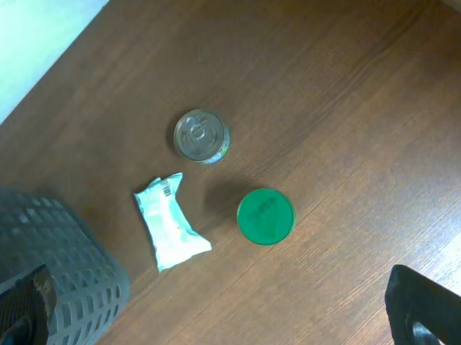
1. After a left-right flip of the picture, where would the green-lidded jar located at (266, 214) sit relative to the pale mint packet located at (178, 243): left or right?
left
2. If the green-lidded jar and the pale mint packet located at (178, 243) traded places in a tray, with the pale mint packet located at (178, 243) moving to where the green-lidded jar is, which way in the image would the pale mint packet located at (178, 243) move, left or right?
right
